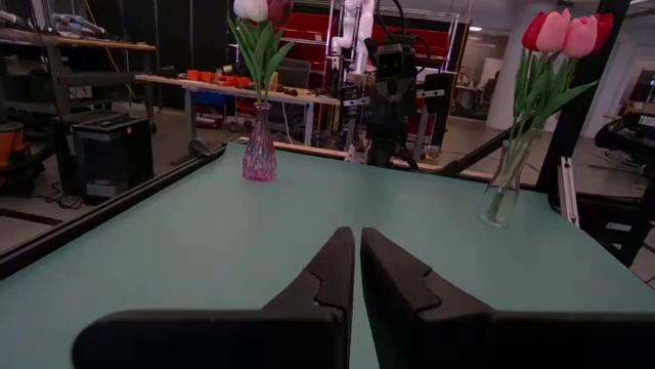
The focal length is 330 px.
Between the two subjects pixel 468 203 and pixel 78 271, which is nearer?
pixel 78 271

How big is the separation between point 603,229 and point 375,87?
59.4 centimetres

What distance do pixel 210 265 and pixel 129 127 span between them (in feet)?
7.657

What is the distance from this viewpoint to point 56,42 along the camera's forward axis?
2880 mm

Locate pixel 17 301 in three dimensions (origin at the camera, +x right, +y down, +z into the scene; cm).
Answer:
(-28.3, 10.4, 29.9)

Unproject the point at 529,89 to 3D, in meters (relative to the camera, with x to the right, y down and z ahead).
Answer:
(0.291, -0.142, 0.478)

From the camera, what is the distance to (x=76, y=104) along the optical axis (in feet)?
10.525

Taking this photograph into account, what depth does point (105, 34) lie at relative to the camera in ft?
12.399

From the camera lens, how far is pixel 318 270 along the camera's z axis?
74 mm

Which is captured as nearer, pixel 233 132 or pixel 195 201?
pixel 195 201

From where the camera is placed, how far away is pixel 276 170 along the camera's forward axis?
2.341 feet

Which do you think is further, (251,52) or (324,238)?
(251,52)

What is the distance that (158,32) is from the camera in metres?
4.533

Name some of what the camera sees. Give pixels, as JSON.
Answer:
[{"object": "clear vase", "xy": [500, 195]}]

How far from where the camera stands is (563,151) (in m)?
0.685

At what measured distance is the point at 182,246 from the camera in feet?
1.350

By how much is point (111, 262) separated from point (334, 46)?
2654 millimetres

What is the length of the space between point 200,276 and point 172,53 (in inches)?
201.51
